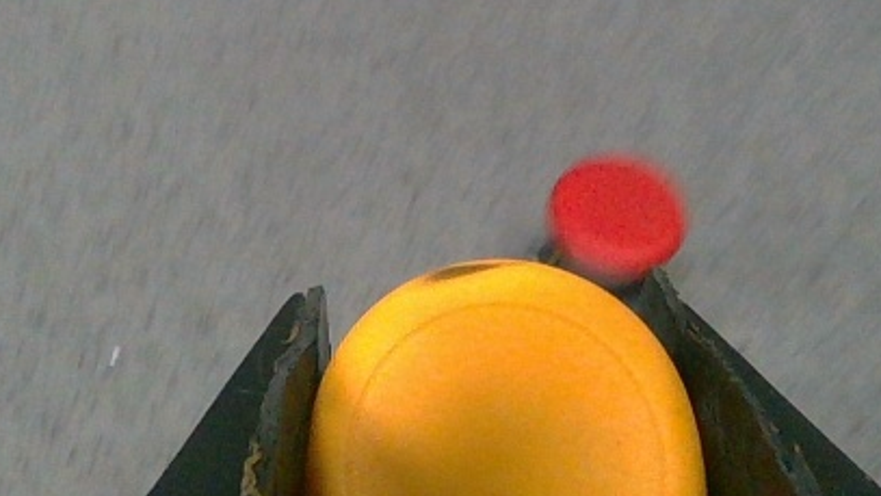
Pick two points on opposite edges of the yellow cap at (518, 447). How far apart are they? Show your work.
Real size ≈ 3.5 cm
Endpoints: (310, 447), (700, 447)
Size in the image = 700 - 310 = 390 px
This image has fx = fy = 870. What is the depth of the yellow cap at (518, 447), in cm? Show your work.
Depth = focal length × real size / size in the image = 870 × 3.5 / 390 = 7.8 cm
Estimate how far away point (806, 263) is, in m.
0.313
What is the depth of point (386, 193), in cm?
34.2
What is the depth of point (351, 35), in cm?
40.4
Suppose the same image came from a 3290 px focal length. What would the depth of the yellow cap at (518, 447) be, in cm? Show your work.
Depth = focal length × real size / size in the image = 3290 × 3.5 / 390 = 29.5 cm
